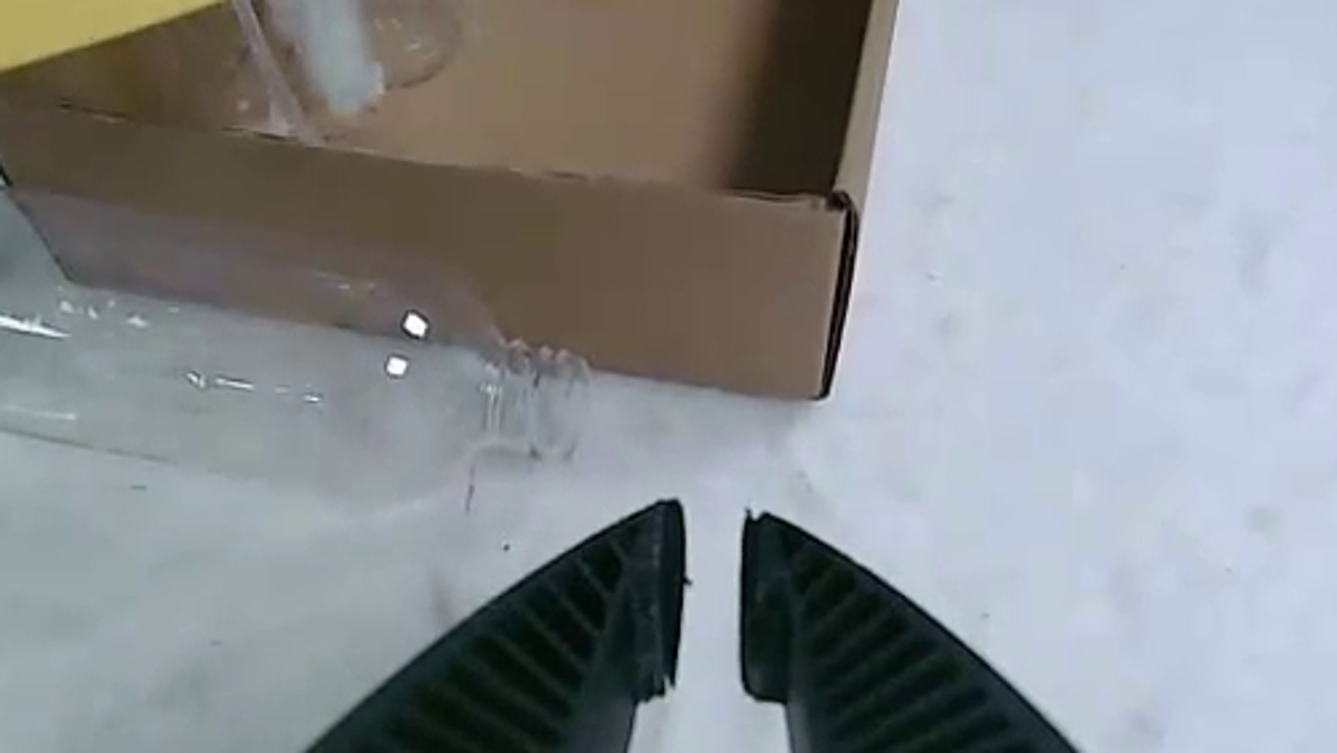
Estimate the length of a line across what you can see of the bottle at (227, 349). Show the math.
Physical span ≈ 4.4 cm
Edge pixels: (205, 469), (250, 230)
Span in pixels = √((250 − 205)² + (469 − 230)²) = 243 px
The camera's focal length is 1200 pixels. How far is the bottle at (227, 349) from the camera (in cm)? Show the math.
Depth = focal length × physical span ÷ span in pixels = 1200 × 4.4 ÷ 243 = 21.7 cm
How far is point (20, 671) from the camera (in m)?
0.192
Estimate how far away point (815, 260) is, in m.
0.190
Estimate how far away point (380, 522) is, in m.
0.211
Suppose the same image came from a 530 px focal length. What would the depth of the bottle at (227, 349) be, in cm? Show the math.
Depth = focal length × physical span ÷ span in pixels = 530 × 4.4 ÷ 243 = 9.6 cm
